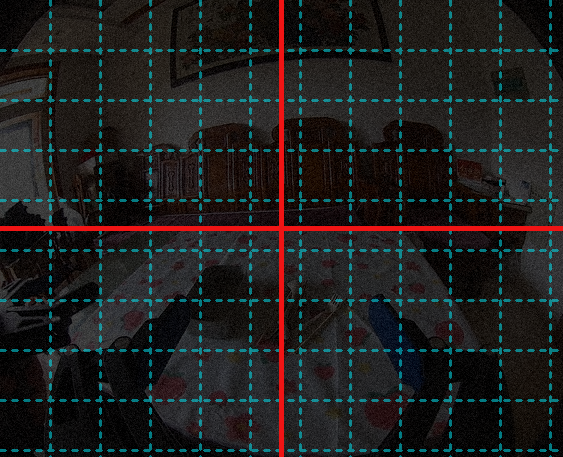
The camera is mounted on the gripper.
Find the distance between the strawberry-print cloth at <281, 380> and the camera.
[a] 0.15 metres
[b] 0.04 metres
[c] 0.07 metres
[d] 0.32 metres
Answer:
d
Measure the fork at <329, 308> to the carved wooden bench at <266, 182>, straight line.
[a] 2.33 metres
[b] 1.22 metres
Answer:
b
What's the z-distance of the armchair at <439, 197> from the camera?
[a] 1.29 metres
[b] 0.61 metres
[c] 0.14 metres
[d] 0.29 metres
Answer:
a
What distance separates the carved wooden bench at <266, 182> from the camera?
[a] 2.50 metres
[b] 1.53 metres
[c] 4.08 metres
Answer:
b
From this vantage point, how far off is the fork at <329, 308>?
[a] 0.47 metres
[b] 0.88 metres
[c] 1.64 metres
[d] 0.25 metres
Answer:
a
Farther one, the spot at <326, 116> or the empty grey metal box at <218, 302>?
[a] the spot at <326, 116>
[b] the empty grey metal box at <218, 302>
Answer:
a
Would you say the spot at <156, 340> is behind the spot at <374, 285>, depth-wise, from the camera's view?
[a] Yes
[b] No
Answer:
b
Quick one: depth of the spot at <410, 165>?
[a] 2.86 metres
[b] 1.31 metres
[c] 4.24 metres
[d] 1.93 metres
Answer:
b
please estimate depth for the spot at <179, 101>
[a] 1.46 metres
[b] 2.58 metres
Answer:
a
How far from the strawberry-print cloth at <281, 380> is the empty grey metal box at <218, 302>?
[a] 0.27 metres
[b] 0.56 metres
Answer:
a
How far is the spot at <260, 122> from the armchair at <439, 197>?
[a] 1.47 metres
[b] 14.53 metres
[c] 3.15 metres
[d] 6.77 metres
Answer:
a
